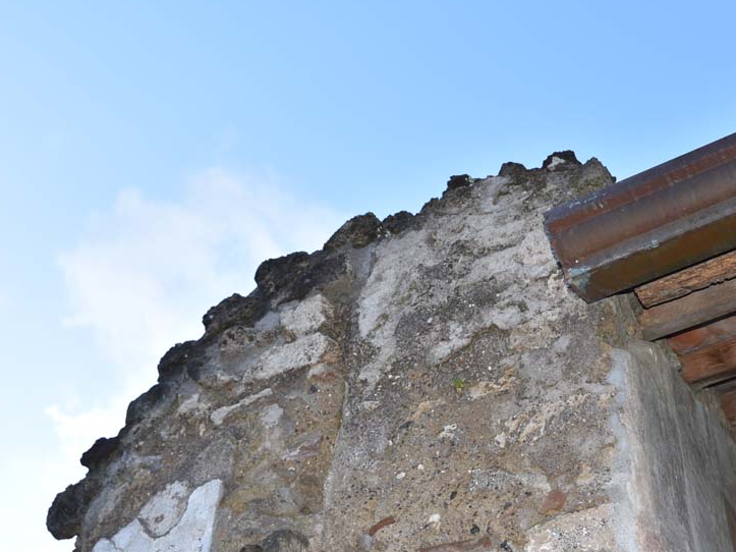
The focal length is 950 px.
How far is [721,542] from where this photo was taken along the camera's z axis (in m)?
2.28

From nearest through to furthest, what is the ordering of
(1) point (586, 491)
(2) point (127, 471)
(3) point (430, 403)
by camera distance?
(1) point (586, 491)
(3) point (430, 403)
(2) point (127, 471)

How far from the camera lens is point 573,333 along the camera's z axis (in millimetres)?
2202

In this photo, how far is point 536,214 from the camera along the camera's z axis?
253cm

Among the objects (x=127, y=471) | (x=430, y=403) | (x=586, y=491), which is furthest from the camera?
(x=127, y=471)

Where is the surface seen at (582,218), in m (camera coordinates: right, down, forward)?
(0.46, -0.12, 2.06)

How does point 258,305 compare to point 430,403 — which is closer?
point 430,403

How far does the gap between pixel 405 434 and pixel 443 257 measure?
1.88 feet

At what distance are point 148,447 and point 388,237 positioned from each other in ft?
3.04

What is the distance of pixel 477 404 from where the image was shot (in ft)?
7.21

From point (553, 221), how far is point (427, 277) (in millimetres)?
571

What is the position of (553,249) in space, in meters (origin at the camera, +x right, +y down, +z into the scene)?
(0.41, -0.06, 2.09)

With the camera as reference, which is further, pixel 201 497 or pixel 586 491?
pixel 201 497

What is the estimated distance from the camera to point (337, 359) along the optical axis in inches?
101

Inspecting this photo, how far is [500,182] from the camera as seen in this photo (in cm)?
271

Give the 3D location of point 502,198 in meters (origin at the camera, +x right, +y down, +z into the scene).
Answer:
(0.37, -0.22, 2.66)

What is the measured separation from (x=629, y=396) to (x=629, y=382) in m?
0.04

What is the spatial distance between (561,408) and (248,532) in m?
0.79

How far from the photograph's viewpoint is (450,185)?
2814 mm

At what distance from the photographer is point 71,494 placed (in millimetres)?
2783

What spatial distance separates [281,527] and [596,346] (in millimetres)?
849

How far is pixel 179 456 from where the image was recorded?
2602 mm

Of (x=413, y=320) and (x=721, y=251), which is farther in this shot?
(x=413, y=320)
